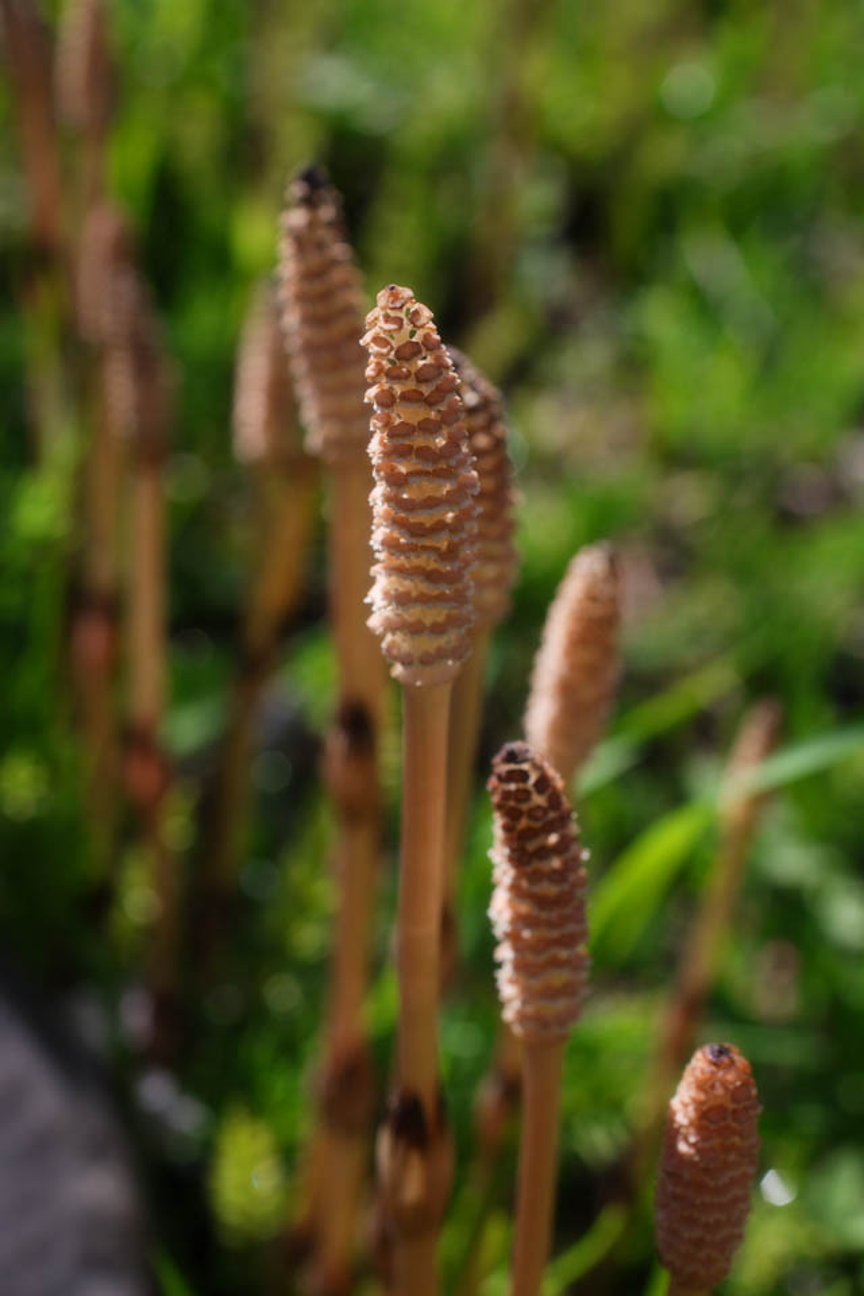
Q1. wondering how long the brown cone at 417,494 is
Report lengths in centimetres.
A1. 3

